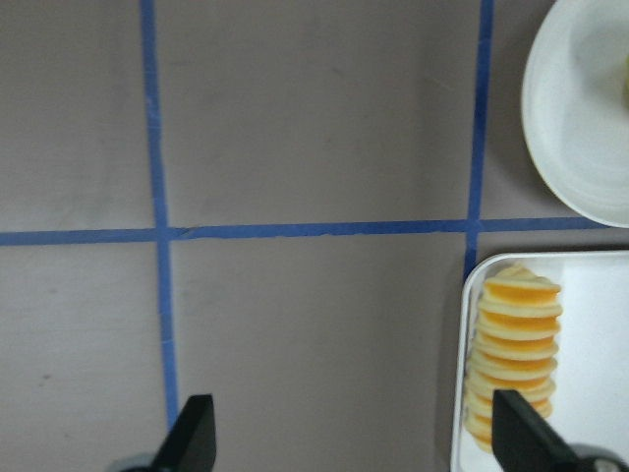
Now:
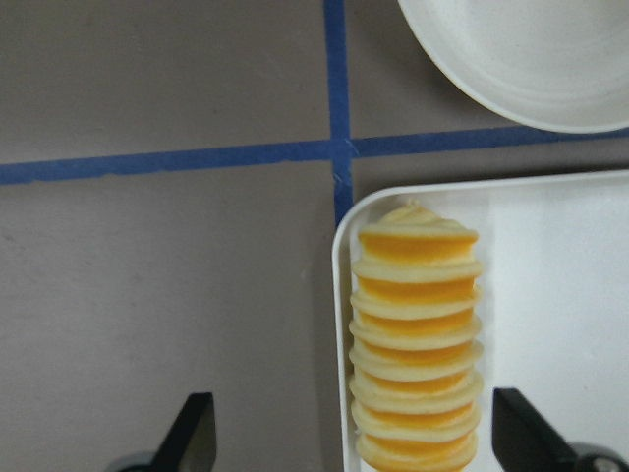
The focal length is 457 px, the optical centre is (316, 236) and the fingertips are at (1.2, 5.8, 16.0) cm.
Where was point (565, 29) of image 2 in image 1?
[619, 159]
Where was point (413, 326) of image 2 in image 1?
[519, 345]
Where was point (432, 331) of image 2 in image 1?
[531, 349]
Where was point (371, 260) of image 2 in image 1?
[495, 300]
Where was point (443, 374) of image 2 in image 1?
[534, 377]
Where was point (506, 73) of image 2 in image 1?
[581, 184]
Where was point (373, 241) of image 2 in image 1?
[497, 288]
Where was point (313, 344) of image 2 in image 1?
[438, 354]
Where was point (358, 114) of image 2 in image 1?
[486, 204]
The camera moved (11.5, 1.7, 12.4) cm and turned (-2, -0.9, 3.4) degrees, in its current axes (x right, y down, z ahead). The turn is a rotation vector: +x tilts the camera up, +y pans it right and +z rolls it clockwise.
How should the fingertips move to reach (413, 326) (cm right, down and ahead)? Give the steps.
Same point in image 1: (519, 345)
Lens distortion: small
Without the rotation = (519, 345) rotated by (2, 0.9, -3.4) degrees = (532, 317)
Parallax in x = 532 − 413 = 119 px
Pixels from centre = 532 − 316 = 216 px
Depth = (focal length × move right − pixels from centre × move ahead) / parallax = (457 × 11.5 − 216 × 12.4) / 119 = (5255.5 − 2678.4) / 119 = 2577.1 / 119 = 21.7 cm
Right of the camera = (x − centre x) × depth / focal length = (413 − 316) × 21.7 / 457 = 4.6 cm
Down from the camera = (y − centre y) × depth / focal length = (326 − 236) × 21.7 / 457 = 4.3 cm
Offset = (right, down, depth) − fingertips = (4.6, 4.3, 21.7) − (1.2, 5.8, 16.0) = (3.4, -1.5, 5.7) cm
Between the fingers? no
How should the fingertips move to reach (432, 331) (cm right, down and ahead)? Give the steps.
Same point in image 1: (531, 349)
Lens distortion: small
Without the rotation = (531, 349) rotated by (2, 0.9, -3.4) degrees = (544, 320)
Parallax in x = 544 − 432 = 112 px
Pixels from centre = 544 − 316 = 228 px
Depth = (focal length × move right − pixels from centre × move ahead) / parallax = (457 × 11.5 − 228 × 12.4) / 112 = (5255.5 − 2827.2) / 112 = 2428.3 / 112 = 21.7 cm
Right of the camera = (x − centre x) × depth / focal length = (432 − 316) × 21.7 / 457 = 5.5 cm
Down from the camera = (y − centre y) × depth / focal length = (331 − 236) × 21.7 / 457 = 4.5 cm
Offset = (right, down, depth) − fingertips = (5.5, 4.5, 21.7) − (1.2, 5.8, 16.0) = (4.3, -1.3, 5.7) cm
Between the fingers? no
